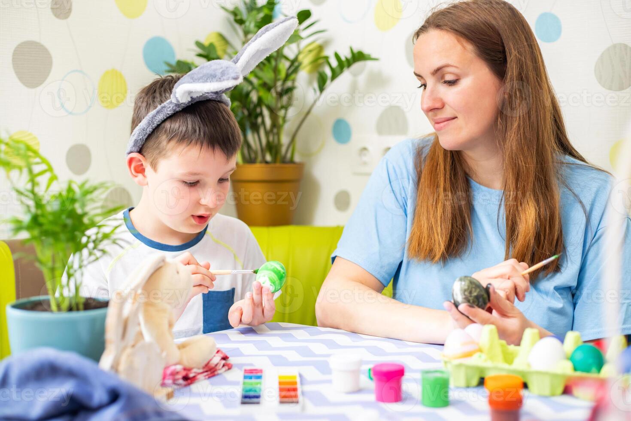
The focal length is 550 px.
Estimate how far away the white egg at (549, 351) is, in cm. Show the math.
Edge pixels: (528, 357), (566, 357)
Actual size: about 5.0 cm
Apparent size = 566 - 528 = 38 px
Depth = focal length * actual size / apparent size = 550 * 5.0 / 38 = 72.4 cm
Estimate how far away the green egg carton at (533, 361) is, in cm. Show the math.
Edge pixels: (441, 355), (609, 367)
Actual size: about 22.6 cm
Apparent size = sqrt((609 - 441)^2 + (367 - 355)^2) = 168 px
Depth = focal length * actual size / apparent size = 550 * 22.6 / 168 = 74.0 cm
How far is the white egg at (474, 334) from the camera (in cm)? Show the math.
Edge pixels: (465, 327), (479, 341)
Actual size: about 2.9 cm
Apparent size = sqrt((479 - 465)^2 + (341 - 327)^2) = 20 px
Depth = focal length * actual size / apparent size = 550 * 2.9 / 20 = 79.8 cm
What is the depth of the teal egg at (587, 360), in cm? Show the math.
Edge pixels: (569, 358), (604, 358)
Actual size: about 4.5 cm
Apparent size = 604 - 569 = 35 px
Depth = focal length * actual size / apparent size = 550 * 4.5 / 35 = 70.7 cm
